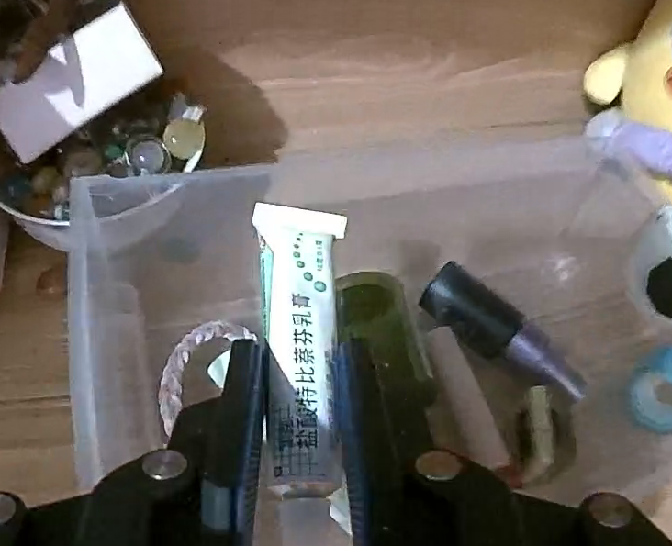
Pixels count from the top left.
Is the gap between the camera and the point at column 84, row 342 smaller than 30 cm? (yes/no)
yes
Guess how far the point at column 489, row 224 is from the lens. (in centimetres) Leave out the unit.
28
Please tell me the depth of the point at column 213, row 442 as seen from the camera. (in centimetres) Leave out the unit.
9
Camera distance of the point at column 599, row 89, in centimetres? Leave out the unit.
36
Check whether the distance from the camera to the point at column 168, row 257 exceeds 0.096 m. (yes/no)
yes
